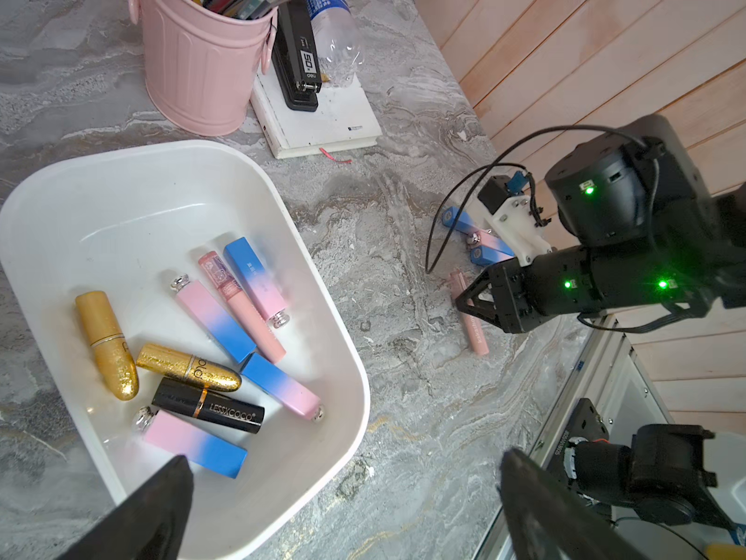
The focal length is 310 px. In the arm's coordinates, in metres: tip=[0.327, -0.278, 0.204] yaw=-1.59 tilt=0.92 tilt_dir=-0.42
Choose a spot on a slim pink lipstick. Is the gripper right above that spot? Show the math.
Slim pink lipstick: at (473, 330)
Going straight down, the gripper lands at: (243, 431)
Error right in the image ≈ 0.273 m
Error up in the image ≈ 0.102 m
Image right, in the arm's axes = (cos(yaw), sin(yaw)) = (cos(-1.59), sin(-1.59)) = (-0.019, -1.000)
Image up, in the arm's axes = (-sin(yaw), cos(yaw)) = (1.000, -0.019)
Move = error right × image right + error up × image up = 0.273 × (-0.019, -1.000) + 0.102 × (1.000, -0.019) = (0.097, -0.275) m
Target = tip + move = (0.327, -0.278) + (0.097, -0.275) = (0.424, -0.553) m
Length of the move = √(0.097² + (-0.275)²) = 0.292 m
Lined up (within 0.02 m)? 0.292 ≥ 0.02, so no
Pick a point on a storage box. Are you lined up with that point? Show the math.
Storage box: at (51, 194)
Going straight down, the gripper lands at: (243, 431)
Error right in the image ≈ -0.134 m
Error up in the image ≈ 0.128 m
Image right, in the arm's axes = (cos(yaw), sin(yaw)) = (cos(-1.59), sin(-1.59)) = (-0.019, -1.000)
Image up, in the arm's axes = (-sin(yaw), cos(yaw)) = (1.000, -0.019)
Move = error right × image right + error up × image up = -0.134 × (-0.019, -1.000) + 0.128 × (1.000, -0.019) = (0.131, 0.132) m
Target = tip + move = (0.327, -0.278) + (0.131, 0.132) = (0.458, -0.146) m
Length of the move = √(0.131² + 0.132²) = 0.186 m
Lined up (within 0.02 m)? 0.186 ≥ 0.02, so no
